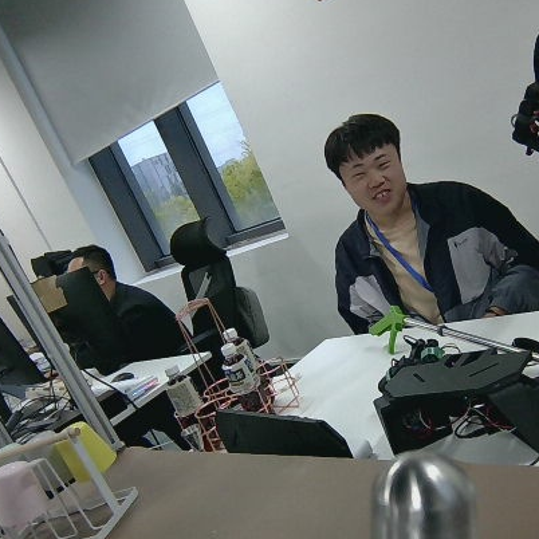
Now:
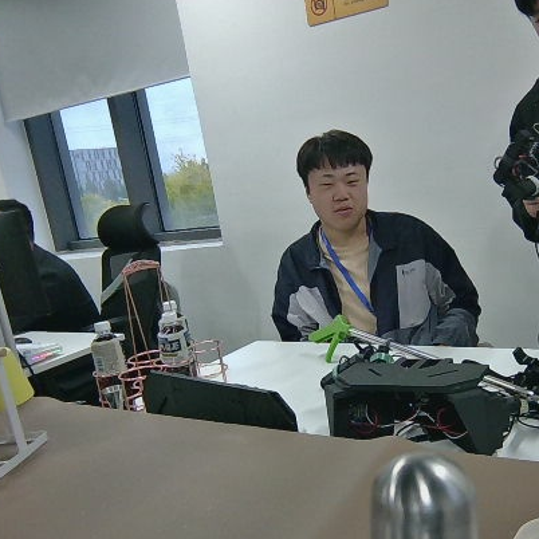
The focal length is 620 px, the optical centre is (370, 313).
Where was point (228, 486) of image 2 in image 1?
[285, 530]
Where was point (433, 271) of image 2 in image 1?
[488, 235]
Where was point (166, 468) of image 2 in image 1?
[234, 515]
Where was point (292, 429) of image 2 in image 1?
[344, 455]
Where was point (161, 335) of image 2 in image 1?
[225, 367]
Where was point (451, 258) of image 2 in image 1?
[505, 216]
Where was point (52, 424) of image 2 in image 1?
[141, 476]
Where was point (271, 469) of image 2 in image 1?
[323, 506]
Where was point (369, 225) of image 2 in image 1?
[413, 201]
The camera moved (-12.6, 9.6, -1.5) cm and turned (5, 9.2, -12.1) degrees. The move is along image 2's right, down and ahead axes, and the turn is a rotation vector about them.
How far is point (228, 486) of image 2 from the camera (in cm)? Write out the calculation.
Same point in image 1: (285, 530)
Lens distortion: small
Without the rotation = (285, 530) rotated by (-5, -9.2, 12.1) degrees = (122, 568)
Shift in x = 122 − 228 = -106 px
Pixels from centre = 122 − 370 = -248 px
Depth = (focal length × move right − pixels from centre × move ahead) ÷ shift = (620 × (-12.6) − (-248) × (-1.5)) ÷ (-106) = (-7812 − 372) ÷ (-106) = -8184 ÷ (-106) = 77.2 cm
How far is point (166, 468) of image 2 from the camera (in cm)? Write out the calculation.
Same point in image 1: (234, 515)
Lens distortion: small
Without the rotation = (234, 515) rotated by (-5, -9.2, 12.1) degrees = (69, 542)
Shift in x = 69 − 166 = -97 px
Pixels from centre = 69 − 370 = -301 px
Depth = (focal length × move right − pixels from centre × move ahead) ÷ shift = (620 × (-12.6) − (-301) × (-1.5)) ÷ (-97) = (-7812 − 451.5) ÷ (-97) = -8263.5 ÷ (-97) = 85.2 cm
